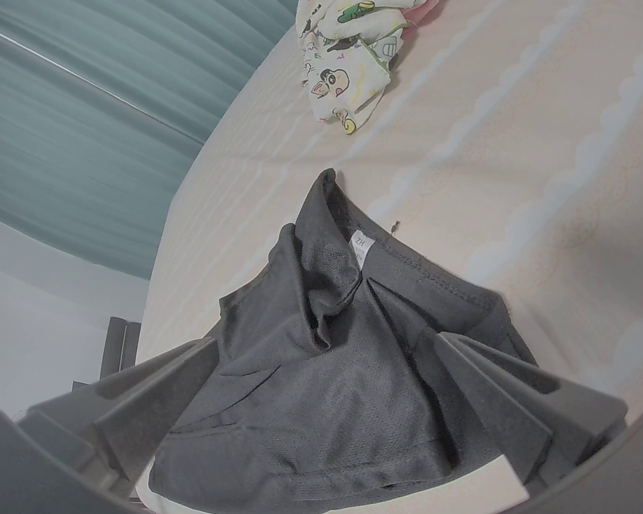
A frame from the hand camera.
depth at point x=394, y=15 = 162 millimetres
point x=327, y=384 distance from viewpoint = 147 millimetres
Distance (point x=394, y=15, point x=418, y=252) = 238 millimetres
deeper object, point x=271, y=379 vs point x=518, y=167 = point x=271, y=379
